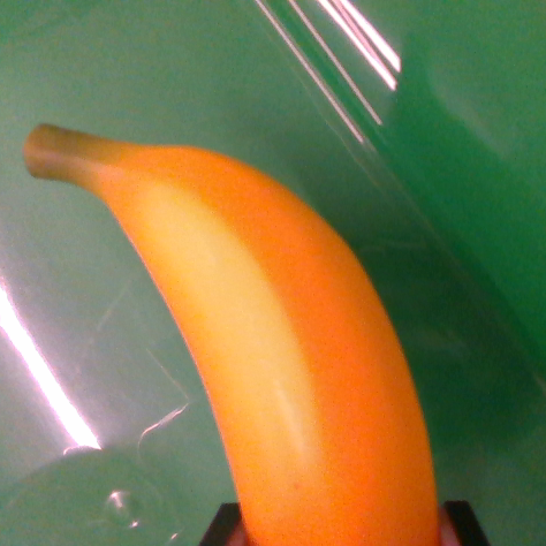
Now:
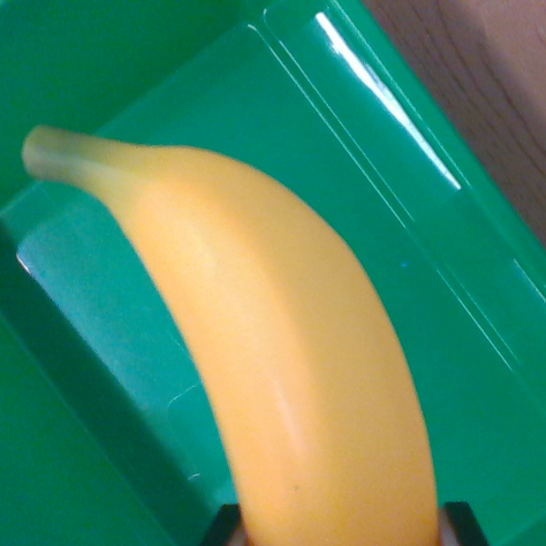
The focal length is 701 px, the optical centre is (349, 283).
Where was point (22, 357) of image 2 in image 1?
out of view
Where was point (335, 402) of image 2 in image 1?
moved
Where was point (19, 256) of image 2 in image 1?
out of view
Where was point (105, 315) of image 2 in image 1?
out of view
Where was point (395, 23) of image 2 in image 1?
out of view
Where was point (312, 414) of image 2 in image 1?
moved
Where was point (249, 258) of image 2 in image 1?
moved
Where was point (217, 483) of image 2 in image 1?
out of view
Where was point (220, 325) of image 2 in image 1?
moved
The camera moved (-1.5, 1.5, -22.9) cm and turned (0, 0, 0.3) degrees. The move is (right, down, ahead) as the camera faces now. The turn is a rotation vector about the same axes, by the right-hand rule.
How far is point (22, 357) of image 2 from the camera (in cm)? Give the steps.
In image 1: out of view, so can't triangulate
Estimated depth ≈ 42.6 cm
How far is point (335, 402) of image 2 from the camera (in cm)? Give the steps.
In image 1: it moved, so can't triangulate
Estimated depth ≈ 11.6 cm
